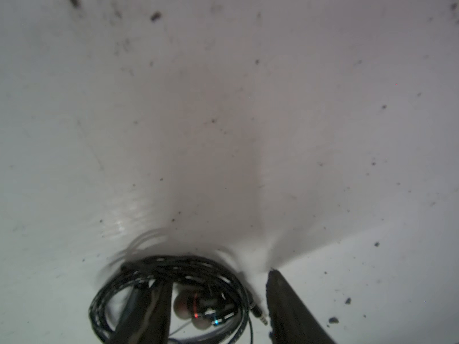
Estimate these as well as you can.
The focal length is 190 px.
In the wrist camera image, pointing straight at the jack plug at (259,314) requires the gripper to move down.
To center the loose black earphones at (186,305) on the tool axis, the gripper moves 1.5 centimeters to the left and 0.8 centimeters down.
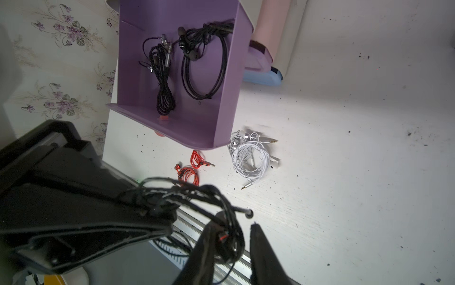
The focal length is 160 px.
In the wrist camera image, pointing straight at the purple drawer at (221,128) requires the gripper to move up.
